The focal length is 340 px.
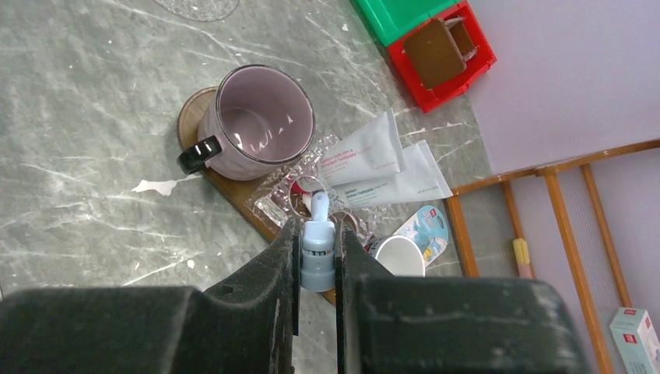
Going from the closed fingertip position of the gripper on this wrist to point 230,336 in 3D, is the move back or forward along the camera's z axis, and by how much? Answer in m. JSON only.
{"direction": "back", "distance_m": 0.101}

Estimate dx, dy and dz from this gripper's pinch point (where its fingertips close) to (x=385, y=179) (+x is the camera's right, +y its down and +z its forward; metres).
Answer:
(0.048, -0.024, 0.139)

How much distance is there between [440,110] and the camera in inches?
23.88

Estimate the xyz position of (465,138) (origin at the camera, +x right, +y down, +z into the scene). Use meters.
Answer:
(0.243, -0.088, 0.632)

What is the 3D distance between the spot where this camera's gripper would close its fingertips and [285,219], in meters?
0.15

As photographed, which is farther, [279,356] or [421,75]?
[421,75]

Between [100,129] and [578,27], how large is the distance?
654 millimetres

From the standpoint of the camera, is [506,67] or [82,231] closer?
[82,231]

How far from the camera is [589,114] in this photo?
20.63 inches

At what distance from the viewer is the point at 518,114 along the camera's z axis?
0.61 m

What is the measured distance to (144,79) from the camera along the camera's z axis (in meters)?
0.34

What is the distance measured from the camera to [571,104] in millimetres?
540

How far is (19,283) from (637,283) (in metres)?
0.76

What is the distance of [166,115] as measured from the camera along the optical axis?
0.35 metres

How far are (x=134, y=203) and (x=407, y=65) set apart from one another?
414 millimetres

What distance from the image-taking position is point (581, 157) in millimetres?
475

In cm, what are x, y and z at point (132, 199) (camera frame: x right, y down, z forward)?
(-19.1, 1.4, 31.5)

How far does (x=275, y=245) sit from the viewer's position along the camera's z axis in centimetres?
10.4

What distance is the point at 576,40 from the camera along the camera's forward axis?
0.52 meters

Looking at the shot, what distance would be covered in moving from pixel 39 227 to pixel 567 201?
2.191 ft

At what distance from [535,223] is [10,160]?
0.73m

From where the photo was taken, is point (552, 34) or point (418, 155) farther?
point (552, 34)

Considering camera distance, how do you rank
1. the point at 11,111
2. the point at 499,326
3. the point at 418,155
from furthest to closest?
1. the point at 11,111
2. the point at 418,155
3. the point at 499,326

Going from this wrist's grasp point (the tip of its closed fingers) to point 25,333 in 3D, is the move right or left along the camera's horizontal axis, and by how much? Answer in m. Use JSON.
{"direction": "left", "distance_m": 0.023}

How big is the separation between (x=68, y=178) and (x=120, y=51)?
13.5 cm

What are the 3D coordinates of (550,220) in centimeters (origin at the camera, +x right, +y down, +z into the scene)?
(38.3, 6.2, 59.8)

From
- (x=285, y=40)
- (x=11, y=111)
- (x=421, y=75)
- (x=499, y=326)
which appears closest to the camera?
(x=499, y=326)
